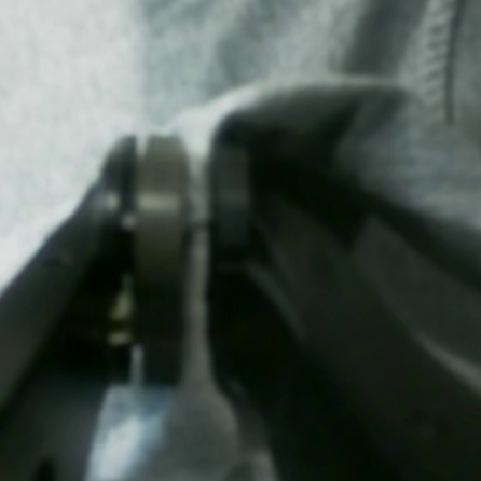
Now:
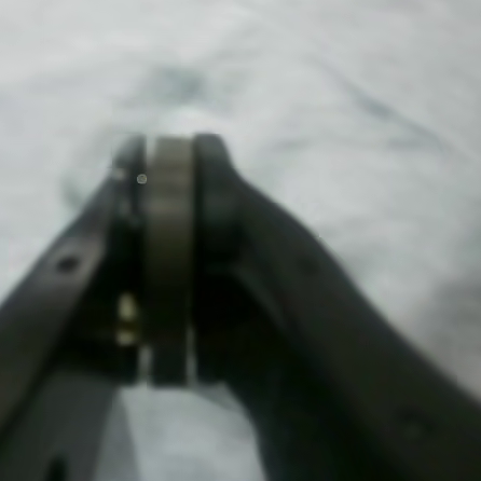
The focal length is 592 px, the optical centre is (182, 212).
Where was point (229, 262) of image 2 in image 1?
on the gripper
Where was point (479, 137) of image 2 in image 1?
out of view
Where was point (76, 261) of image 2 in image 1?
on the gripper
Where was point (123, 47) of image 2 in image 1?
out of view
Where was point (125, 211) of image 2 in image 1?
on the gripper
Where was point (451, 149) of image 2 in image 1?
out of view
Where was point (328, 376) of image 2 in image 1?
on the gripper
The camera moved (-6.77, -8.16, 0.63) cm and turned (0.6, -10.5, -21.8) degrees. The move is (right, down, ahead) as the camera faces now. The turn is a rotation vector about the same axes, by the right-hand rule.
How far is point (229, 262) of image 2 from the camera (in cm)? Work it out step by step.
In image 1: it moves with the camera, so can't triangulate
Depth ≈ 9.2 cm
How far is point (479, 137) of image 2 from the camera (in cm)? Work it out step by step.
In image 1: out of view, so can't triangulate
Depth ≈ 19.5 cm
